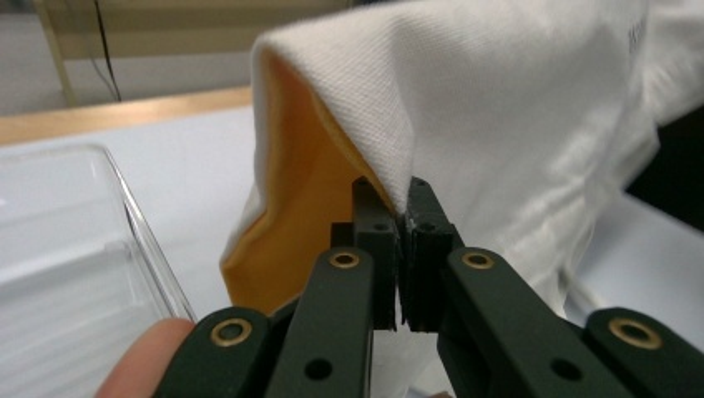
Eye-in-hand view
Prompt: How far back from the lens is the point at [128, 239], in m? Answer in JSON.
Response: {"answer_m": 0.25}

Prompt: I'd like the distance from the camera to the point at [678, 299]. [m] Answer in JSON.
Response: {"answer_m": 0.29}

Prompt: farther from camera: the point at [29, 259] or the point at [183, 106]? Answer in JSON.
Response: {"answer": "point at [183, 106]"}

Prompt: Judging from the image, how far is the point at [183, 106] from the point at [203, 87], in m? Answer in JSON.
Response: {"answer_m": 1.80}

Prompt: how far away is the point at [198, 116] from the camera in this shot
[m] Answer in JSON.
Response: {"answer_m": 0.39}

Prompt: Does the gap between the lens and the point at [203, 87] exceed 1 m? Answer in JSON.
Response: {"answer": true}

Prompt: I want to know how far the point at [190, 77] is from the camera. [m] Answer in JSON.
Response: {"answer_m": 2.09}

